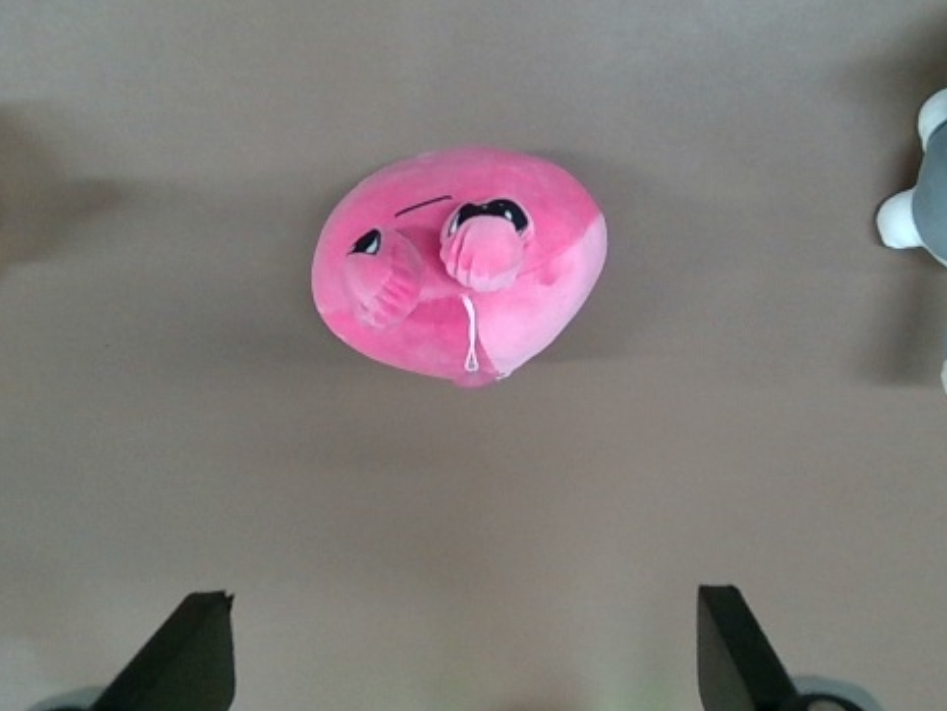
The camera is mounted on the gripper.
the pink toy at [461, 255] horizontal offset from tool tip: 0.6 in to the left
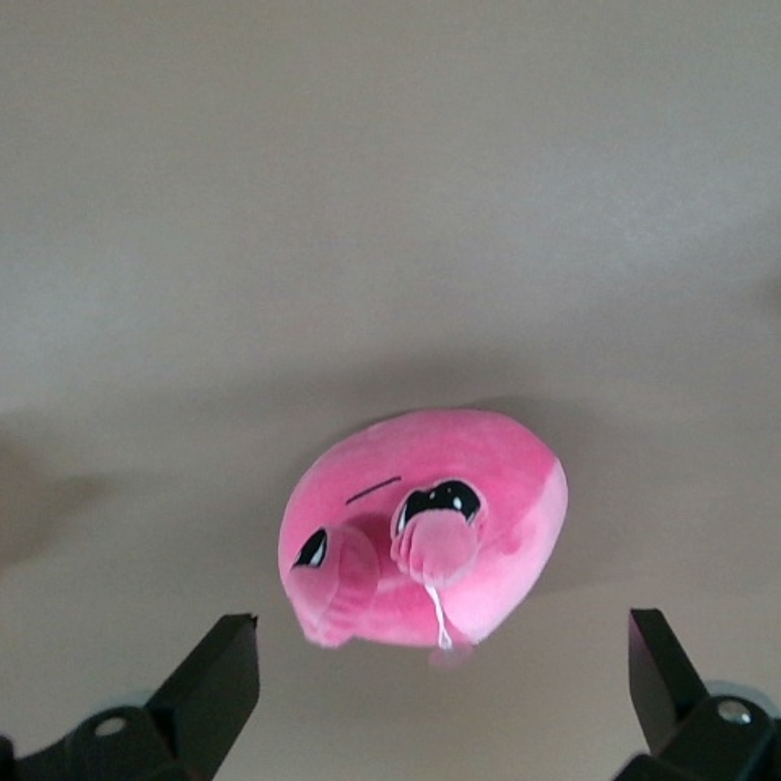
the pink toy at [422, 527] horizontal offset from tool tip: 0.7 in to the left
